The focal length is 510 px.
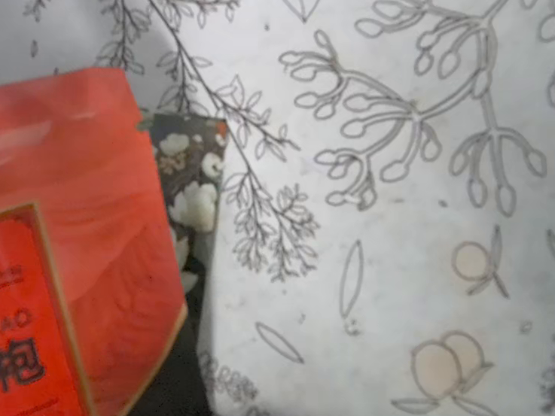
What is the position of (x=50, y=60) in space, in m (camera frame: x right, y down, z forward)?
(-0.052, -0.031, 0.107)

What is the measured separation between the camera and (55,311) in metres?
0.084

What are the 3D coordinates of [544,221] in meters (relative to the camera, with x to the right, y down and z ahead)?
(0.050, 0.002, 0.107)

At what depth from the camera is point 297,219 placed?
0.348 feet

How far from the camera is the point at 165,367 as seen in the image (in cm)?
9.5

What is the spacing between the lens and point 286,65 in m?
0.109

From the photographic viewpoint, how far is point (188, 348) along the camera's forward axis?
97mm

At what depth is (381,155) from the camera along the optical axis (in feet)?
0.353

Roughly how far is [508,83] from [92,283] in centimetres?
9.0

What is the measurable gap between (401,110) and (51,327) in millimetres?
78

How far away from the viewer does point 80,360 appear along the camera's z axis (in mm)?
87

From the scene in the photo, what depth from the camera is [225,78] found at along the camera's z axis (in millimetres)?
108

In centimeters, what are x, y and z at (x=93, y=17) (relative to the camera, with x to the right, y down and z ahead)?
(-4.2, -4.1, 10.8)

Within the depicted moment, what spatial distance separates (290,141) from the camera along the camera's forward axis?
0.107 m

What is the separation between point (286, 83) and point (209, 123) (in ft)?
0.060

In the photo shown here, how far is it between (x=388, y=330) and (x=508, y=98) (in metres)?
0.050

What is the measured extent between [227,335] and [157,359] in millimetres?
15

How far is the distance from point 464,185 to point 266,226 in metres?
0.040
